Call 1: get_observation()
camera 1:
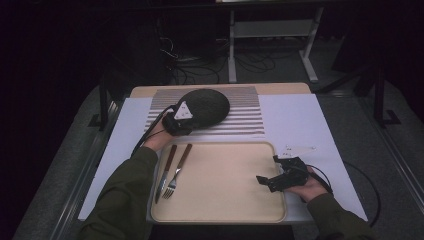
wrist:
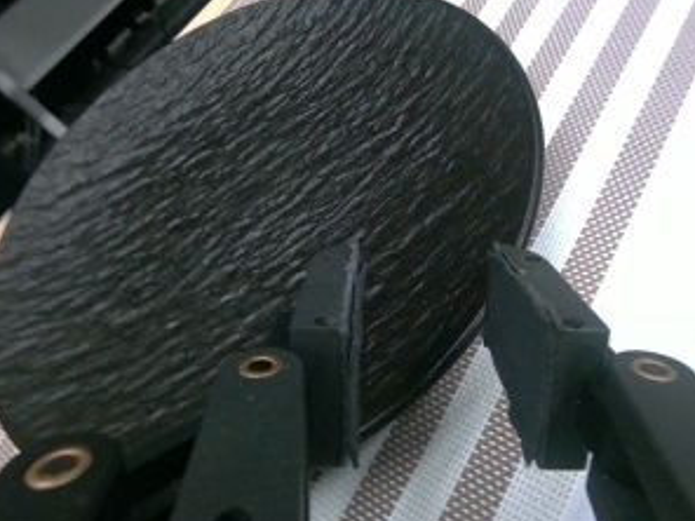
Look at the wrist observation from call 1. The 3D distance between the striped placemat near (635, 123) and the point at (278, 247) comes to 12.7 cm.
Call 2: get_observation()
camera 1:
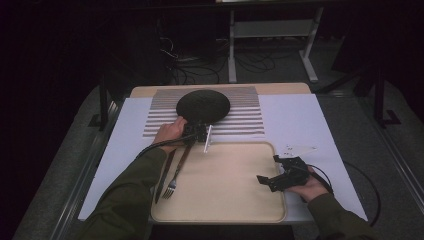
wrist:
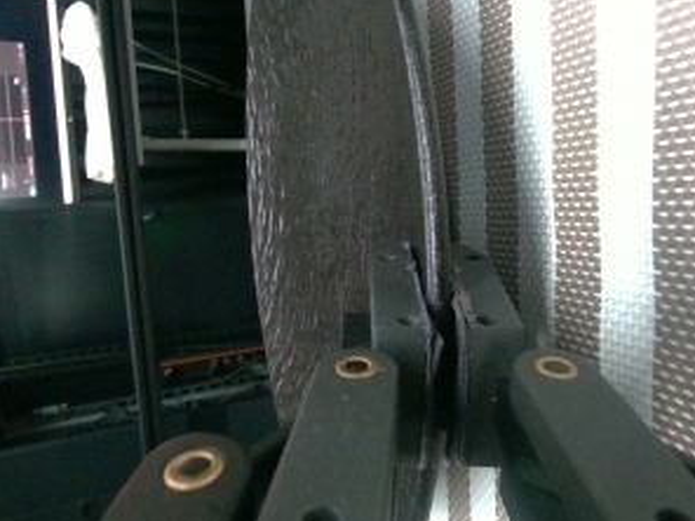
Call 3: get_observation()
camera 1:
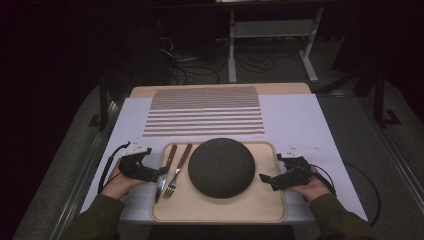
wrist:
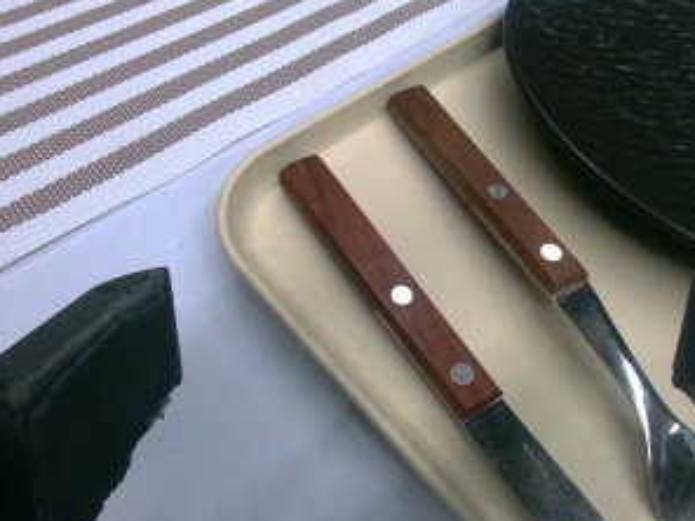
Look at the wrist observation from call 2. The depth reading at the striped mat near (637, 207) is 8.7 cm.
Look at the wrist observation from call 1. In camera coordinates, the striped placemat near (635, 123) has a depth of 16.1 cm.
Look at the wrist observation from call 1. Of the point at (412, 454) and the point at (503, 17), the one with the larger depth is the point at (503, 17).
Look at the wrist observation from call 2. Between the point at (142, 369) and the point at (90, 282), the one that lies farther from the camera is the point at (90, 282).
